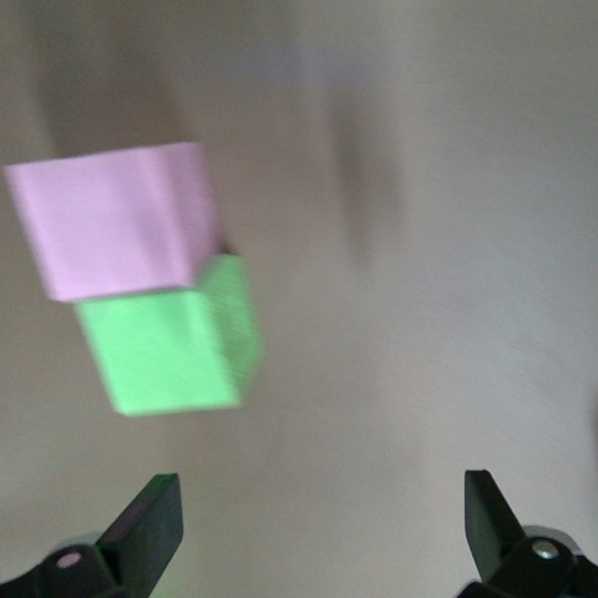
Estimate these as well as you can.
Q: Suppose a fan blew on the green block seen at (180,349) from the side that faces away from the centre of the picture. Which way would it get pushed, left or right?
A: Right
Q: Sweeping upward from the bottom border of the picture, would the green block seen at (180,349) be reached after the pink block seen at (118,223)?
A: No
